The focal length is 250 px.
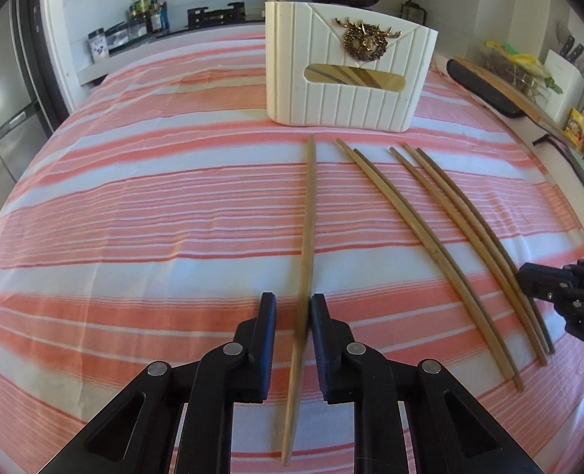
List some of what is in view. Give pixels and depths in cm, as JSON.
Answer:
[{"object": "single chopstick", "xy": [306, 231], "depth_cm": 15.2}, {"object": "striped cloth", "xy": [151, 198], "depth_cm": 16.5}, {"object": "white holder", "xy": [347, 66], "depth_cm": 17.3}]

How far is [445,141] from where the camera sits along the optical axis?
0.235m

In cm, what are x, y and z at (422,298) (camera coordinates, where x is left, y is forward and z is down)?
(-7.7, 12.8, 3.6)

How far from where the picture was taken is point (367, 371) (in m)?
0.065

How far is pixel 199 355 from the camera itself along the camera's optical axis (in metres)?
0.107

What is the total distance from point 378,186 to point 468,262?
0.090 metres

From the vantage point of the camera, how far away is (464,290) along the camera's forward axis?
12.9 cm

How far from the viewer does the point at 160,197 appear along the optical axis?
16.6 cm

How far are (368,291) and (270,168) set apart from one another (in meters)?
0.116

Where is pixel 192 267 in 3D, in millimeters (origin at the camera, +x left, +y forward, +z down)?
(58, 135, 18)

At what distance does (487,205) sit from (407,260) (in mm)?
130

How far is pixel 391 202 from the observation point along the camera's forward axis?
169mm

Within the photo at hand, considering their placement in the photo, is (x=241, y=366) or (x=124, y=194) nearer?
(x=241, y=366)

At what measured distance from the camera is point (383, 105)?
8.10 inches

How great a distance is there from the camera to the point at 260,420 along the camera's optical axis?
0.298ft

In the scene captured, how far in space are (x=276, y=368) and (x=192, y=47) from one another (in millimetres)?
646

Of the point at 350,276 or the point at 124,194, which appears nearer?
the point at 350,276

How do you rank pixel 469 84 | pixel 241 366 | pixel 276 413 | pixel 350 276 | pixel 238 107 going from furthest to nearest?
pixel 469 84 → pixel 238 107 → pixel 350 276 → pixel 276 413 → pixel 241 366
